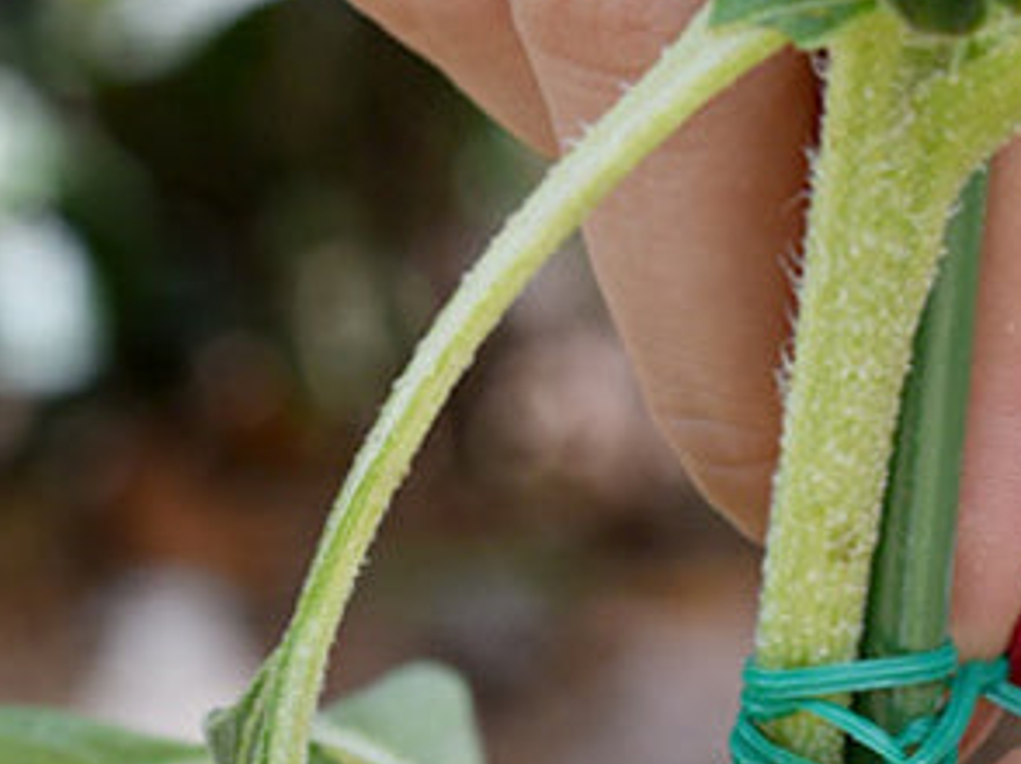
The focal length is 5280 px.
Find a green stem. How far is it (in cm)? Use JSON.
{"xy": [487, 303], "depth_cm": 36.0}
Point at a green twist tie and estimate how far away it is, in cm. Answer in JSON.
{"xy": [887, 741], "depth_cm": 37.8}
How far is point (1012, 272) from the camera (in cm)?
39.3
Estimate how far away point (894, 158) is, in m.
0.364
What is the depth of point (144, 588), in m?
0.932
